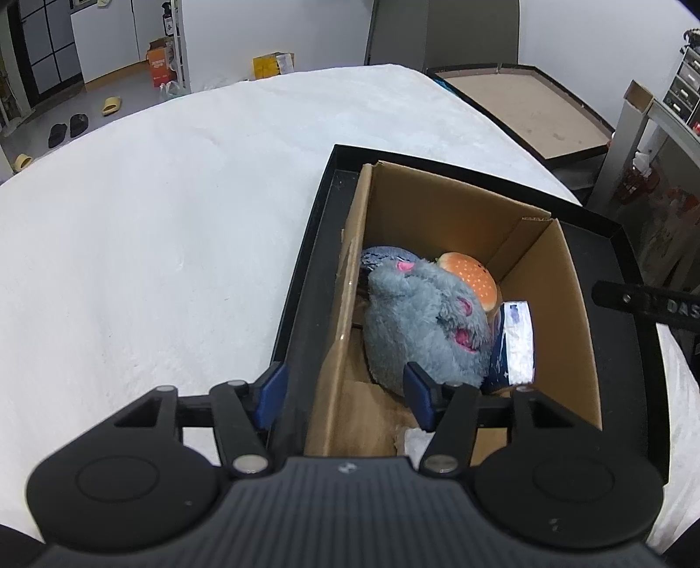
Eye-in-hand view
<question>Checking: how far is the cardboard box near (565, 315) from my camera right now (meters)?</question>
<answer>~0.175 meters</answer>
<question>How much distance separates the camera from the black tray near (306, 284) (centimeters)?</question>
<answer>~25.9 centimeters</answer>
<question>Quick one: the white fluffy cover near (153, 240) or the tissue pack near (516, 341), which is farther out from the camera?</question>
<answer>the white fluffy cover</answer>
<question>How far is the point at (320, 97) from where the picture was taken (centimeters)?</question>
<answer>~45.9 centimeters</answer>
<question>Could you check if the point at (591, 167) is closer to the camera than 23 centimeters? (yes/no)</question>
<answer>no</answer>
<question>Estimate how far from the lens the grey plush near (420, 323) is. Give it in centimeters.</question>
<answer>~17.3 centimeters</answer>
